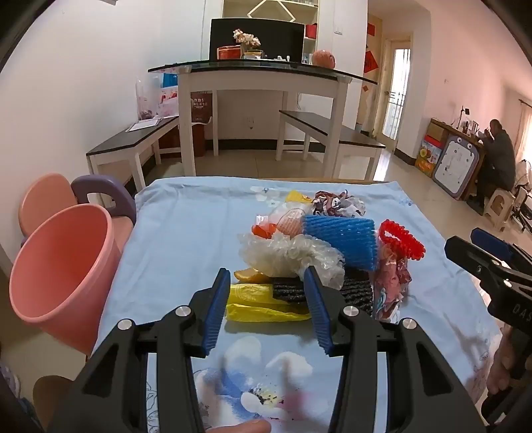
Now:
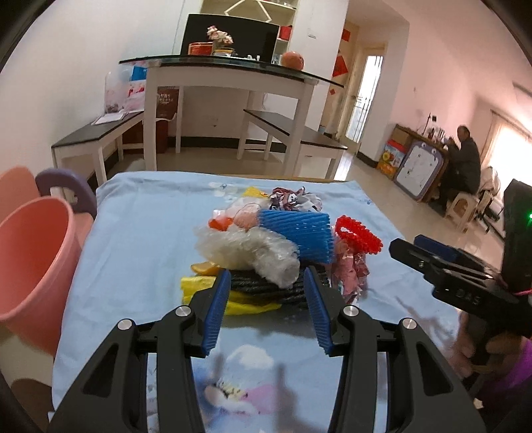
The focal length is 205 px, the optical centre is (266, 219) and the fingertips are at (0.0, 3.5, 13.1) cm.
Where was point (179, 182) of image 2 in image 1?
[220, 187]
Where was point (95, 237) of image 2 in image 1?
[134, 243]
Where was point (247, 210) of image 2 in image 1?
[291, 215]
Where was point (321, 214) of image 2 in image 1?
[366, 220]
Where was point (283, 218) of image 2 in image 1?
[328, 224]
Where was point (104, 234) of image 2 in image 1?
[143, 240]
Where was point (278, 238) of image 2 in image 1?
[323, 246]
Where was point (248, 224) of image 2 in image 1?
[292, 231]
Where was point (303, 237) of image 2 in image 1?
[348, 244]
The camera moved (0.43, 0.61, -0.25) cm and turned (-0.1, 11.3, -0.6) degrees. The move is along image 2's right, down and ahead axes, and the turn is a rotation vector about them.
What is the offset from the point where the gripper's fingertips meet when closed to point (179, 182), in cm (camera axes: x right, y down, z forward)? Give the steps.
Same point in image 1: (220, 187)
Lens distortion: small
Corrected for the turn = (220, 187) rotated by (0.1, -11.3, 0.6) degrees = (175, 184)
Parallax in x = 175 - 179 = -4 px, too small to triangulate
Estimated depth ~ 32.0 cm
Right of the camera ~ -14.7 cm
Down from the camera ~ -6.3 cm
From the fingertips = (right, down, depth) - fingertips = (-14.7, -6.3, 32.0) - (0.0, 3.5, 13.1) = (-14.7, -9.8, 18.9) cm
Between the fingers? no
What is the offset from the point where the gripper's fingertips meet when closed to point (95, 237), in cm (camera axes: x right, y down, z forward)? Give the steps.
Same point in image 1: (134, 243)
Lens distortion: too large to triangulate
Estimated depth ~ 19.4 cm
Right of the camera ~ -22.1 cm
Down from the camera ~ 2.3 cm
From the fingertips = (right, down, depth) - fingertips = (-22.1, 2.3, 19.4) - (0.0, 3.5, 13.1) = (-22.1, -1.2, 6.3) cm
Between the fingers? no
